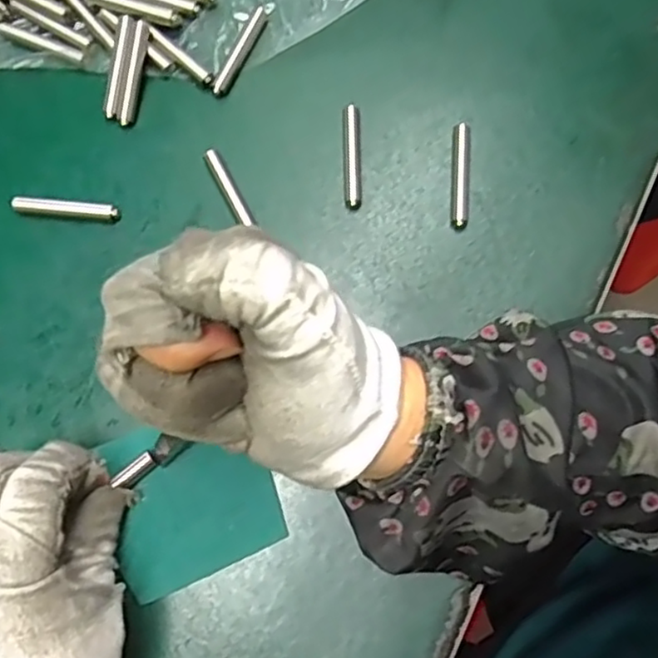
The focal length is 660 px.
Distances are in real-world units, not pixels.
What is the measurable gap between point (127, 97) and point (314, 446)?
20.5cm

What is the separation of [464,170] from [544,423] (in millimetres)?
133

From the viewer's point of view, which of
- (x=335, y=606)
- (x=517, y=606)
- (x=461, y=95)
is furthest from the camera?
(x=517, y=606)

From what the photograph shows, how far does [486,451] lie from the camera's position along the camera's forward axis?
0.198 metres

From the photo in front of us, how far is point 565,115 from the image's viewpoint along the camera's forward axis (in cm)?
30.3

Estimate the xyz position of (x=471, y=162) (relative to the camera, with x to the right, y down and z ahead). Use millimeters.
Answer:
(66, -77, 301)

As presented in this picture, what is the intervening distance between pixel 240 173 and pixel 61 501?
15.8 cm

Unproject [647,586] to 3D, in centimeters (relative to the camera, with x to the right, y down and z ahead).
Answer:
(14.9, 12.0, 31.0)

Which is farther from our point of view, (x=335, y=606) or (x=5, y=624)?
(x=335, y=606)

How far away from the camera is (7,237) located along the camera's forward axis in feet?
1.044

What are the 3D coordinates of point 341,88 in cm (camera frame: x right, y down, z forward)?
(0.6, -11.6, 31.4)

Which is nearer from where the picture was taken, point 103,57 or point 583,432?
point 583,432

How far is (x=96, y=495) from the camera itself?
0.274 m

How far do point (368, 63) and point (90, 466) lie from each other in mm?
219

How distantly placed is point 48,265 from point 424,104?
192 mm

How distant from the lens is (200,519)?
11.26 inches

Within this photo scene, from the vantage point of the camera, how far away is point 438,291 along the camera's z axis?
0.971 feet

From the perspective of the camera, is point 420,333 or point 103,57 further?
point 103,57

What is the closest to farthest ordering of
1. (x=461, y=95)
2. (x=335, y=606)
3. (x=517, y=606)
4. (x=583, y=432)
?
(x=583, y=432) → (x=335, y=606) → (x=461, y=95) → (x=517, y=606)

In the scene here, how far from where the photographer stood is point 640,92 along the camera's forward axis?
30.2 centimetres

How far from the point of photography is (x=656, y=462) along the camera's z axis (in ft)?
0.722

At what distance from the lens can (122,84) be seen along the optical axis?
1.029 ft

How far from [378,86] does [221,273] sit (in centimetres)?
19.0
